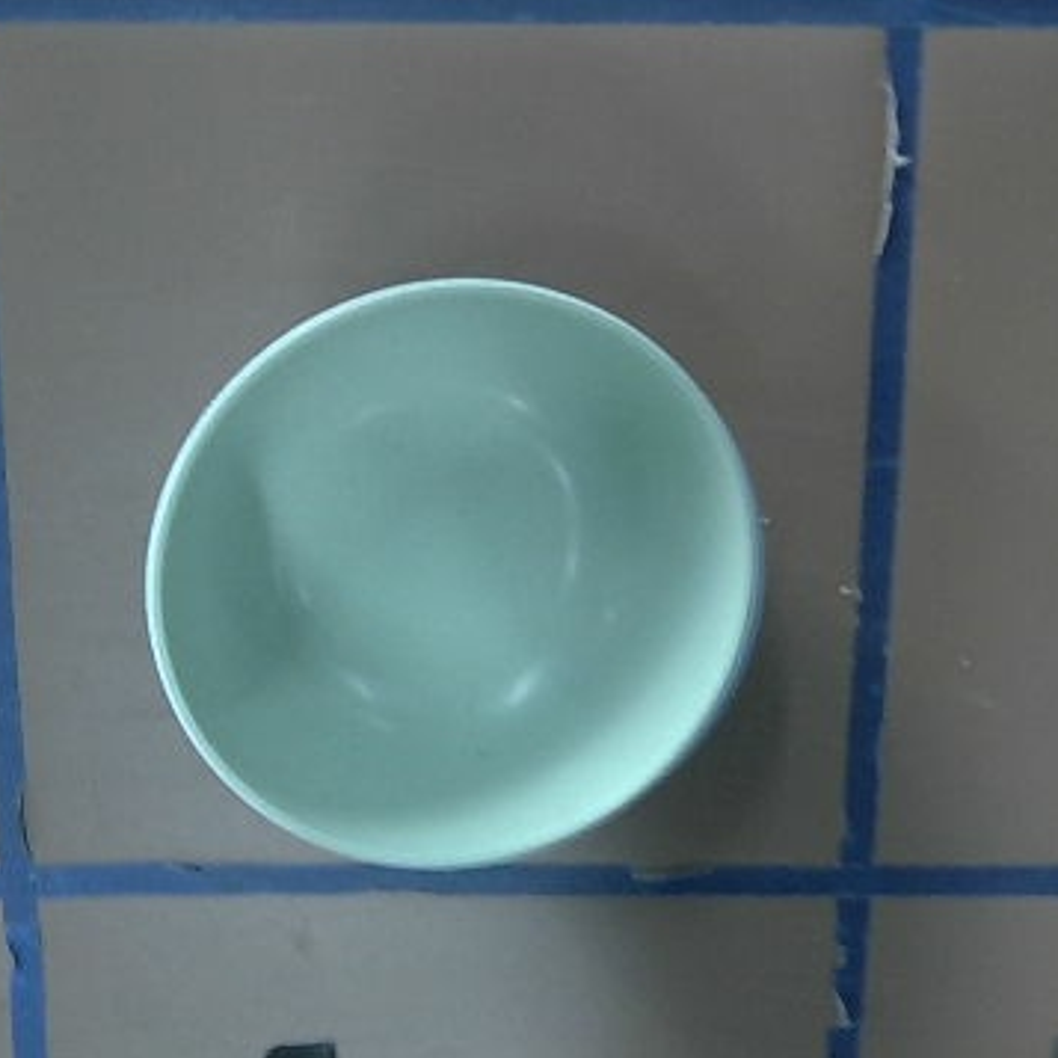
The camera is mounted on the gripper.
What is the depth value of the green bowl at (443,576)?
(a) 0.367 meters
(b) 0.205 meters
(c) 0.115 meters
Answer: a
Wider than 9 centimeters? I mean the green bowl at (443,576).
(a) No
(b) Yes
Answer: b
